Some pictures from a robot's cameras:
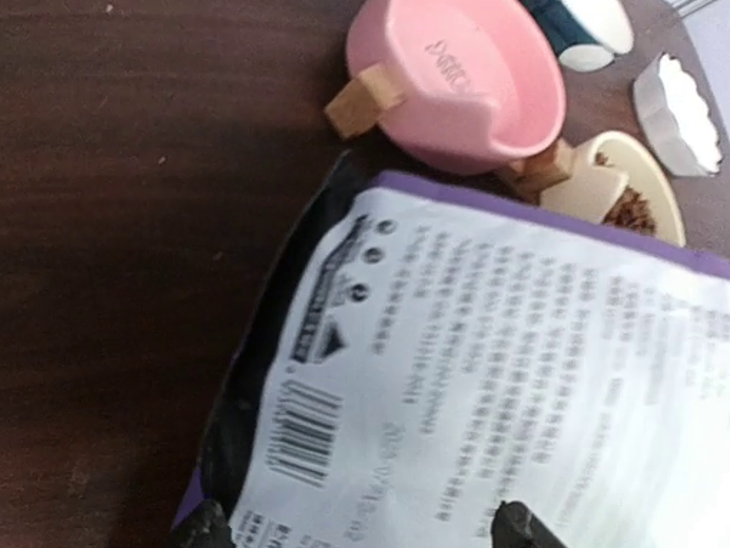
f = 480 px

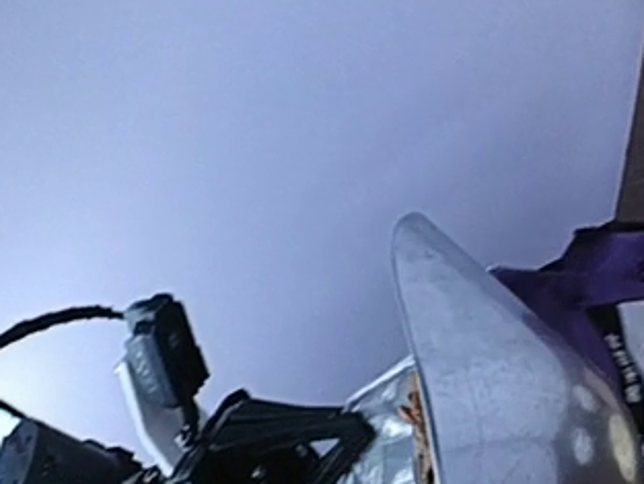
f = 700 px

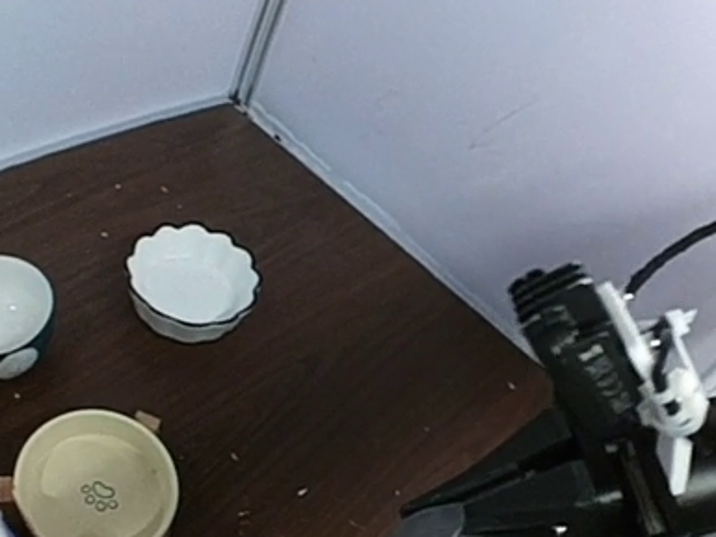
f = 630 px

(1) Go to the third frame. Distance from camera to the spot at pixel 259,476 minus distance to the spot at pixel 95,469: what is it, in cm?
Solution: 7.8
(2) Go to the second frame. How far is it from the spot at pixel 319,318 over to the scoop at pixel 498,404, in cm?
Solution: 69.9
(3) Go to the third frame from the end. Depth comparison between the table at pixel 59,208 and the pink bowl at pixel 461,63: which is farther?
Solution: pink bowl
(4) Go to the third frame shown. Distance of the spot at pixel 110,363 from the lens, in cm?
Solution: 55.9
